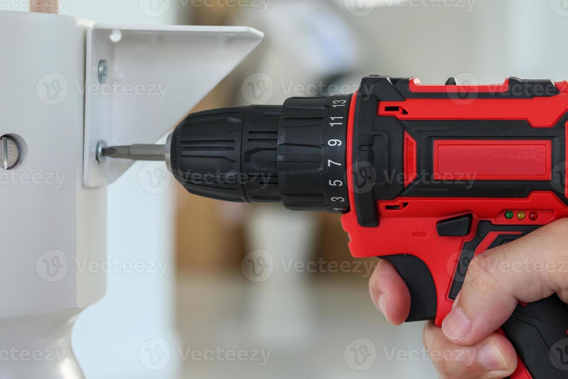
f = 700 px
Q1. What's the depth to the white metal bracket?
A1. 304 mm from the camera.

